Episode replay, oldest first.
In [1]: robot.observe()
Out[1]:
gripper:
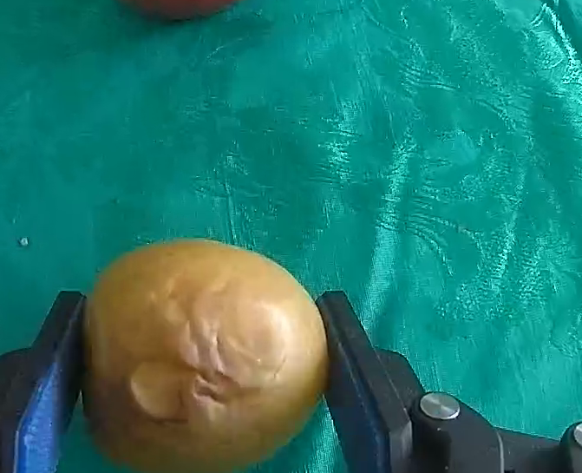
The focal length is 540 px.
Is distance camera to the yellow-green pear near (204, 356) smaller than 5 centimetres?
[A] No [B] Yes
A
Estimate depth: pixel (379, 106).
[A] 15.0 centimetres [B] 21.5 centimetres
A
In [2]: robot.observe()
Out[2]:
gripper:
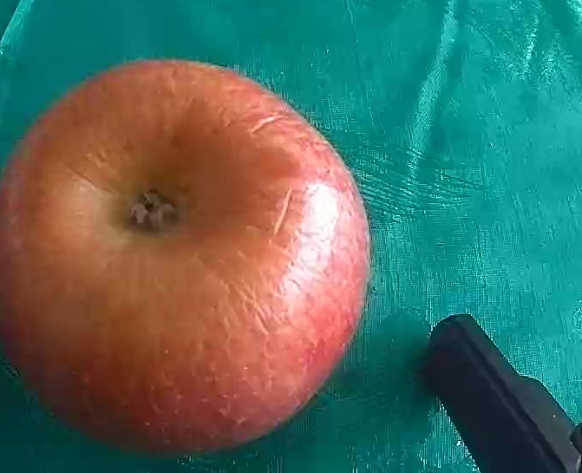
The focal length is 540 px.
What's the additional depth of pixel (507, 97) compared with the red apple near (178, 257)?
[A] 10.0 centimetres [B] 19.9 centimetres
A
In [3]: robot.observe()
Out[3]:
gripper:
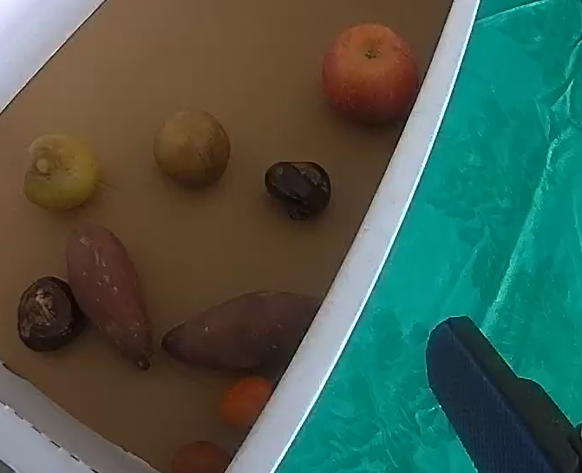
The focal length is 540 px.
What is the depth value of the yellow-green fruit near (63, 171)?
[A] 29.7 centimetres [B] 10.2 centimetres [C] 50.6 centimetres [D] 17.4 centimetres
A
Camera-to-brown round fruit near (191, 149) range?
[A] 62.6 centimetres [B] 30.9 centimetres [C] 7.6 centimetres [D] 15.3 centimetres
B
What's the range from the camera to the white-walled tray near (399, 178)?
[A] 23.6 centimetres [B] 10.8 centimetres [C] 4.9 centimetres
A
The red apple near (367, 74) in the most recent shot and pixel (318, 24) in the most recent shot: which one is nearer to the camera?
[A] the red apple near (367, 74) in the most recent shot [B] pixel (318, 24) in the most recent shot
A
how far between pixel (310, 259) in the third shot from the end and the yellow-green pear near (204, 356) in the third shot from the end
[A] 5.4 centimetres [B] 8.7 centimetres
A
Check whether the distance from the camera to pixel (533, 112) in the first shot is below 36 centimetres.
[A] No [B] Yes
B
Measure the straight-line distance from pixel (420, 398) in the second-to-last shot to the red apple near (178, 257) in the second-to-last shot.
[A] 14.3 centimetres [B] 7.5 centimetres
B
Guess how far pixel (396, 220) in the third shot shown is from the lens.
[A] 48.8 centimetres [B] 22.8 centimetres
B
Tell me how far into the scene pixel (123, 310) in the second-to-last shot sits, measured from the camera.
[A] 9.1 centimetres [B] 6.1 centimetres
B
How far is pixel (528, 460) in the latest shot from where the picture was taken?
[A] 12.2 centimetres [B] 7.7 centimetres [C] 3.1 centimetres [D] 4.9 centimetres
B
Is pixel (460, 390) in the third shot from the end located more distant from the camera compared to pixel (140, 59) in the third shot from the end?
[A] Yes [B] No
B
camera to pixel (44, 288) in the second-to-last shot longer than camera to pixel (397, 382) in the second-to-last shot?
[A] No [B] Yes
A
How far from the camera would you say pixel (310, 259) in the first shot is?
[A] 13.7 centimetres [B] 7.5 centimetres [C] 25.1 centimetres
A
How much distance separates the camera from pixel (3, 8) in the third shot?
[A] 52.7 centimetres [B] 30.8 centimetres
B
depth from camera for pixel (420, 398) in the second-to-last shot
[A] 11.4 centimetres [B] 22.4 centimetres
A
